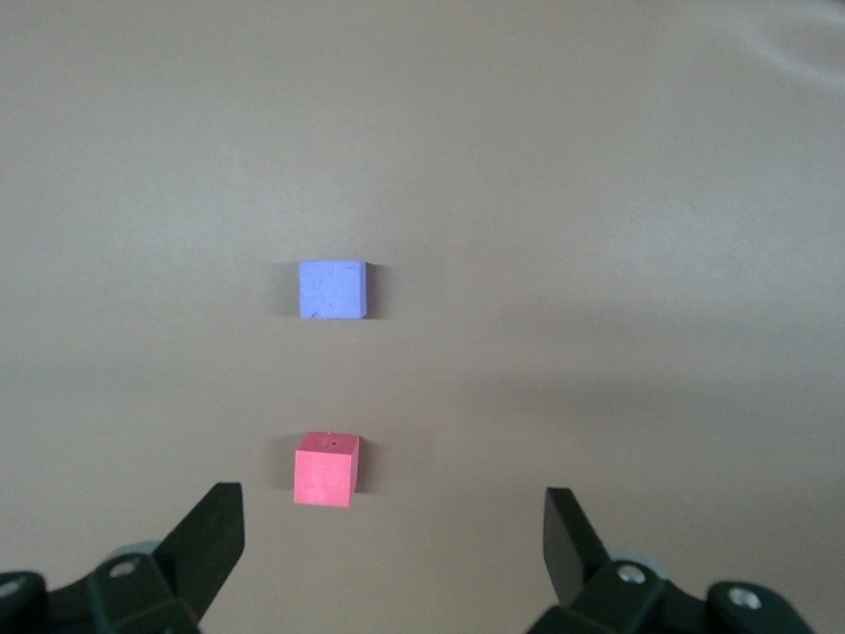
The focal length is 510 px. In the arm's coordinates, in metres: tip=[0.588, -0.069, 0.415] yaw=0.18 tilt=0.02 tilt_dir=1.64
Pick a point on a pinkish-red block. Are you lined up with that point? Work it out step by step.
Pinkish-red block: pixel (326, 456)
Spot straight below the gripper: (417, 351)
Offset right in the picture: about -0.096 m
Offset up in the picture: about -0.103 m
Picture right, in the arm's axes = (cos(yaw), sin(yaw)) = (cos(0.18), sin(0.18)) = (0.984, 0.179)
Picture up, in the arm's axes = (-sin(yaw), cos(yaw)) = (-0.179, 0.984)
Move = offset right * picture right + offset up * picture up = -0.096 * (0.984, 0.179) + (-0.103) * (-0.179, 0.984) = (-0.076, -0.119) m
Goal = tip + move = (0.588, -0.069) + (-0.076, -0.119) = (0.512, -0.188) m
Length of the move = sqrt((-0.076)^2 + (-0.119)^2) = 0.141 m
Lined up (within 0.02 m)? 0.141 >= 0.02, so no
